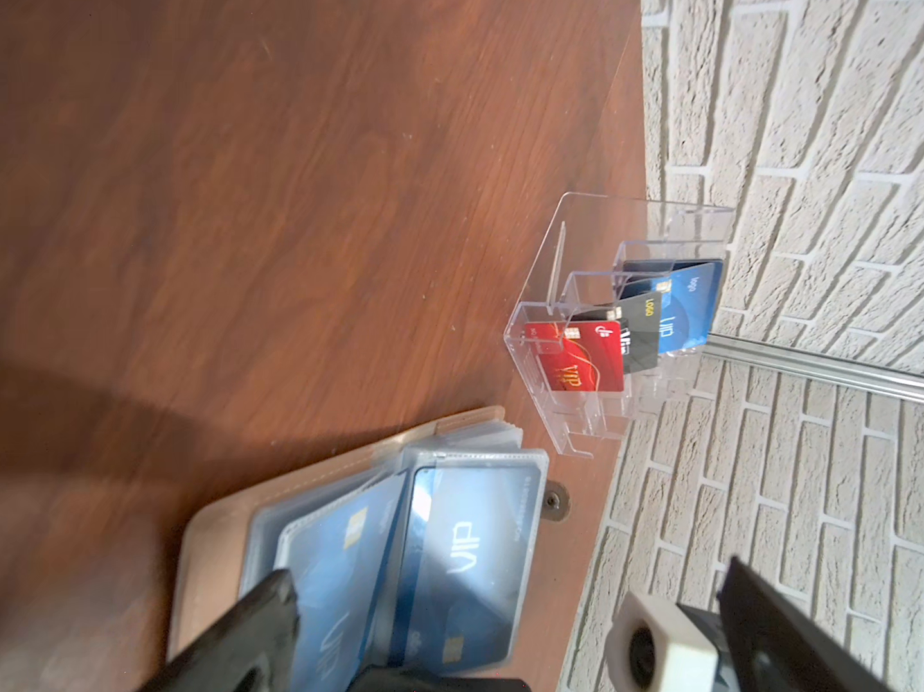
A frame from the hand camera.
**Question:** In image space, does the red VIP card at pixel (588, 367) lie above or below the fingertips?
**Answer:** above

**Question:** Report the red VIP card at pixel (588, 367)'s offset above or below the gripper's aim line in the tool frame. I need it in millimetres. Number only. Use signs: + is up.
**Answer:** -54

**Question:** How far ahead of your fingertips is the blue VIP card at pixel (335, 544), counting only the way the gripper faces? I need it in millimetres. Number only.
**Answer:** 22

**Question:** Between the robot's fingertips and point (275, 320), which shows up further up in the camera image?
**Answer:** point (275, 320)

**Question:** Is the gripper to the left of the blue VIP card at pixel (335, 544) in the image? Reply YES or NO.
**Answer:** NO

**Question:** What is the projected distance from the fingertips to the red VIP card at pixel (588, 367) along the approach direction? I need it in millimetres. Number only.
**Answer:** 174

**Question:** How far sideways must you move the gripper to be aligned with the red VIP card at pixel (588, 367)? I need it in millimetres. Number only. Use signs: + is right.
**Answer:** 49

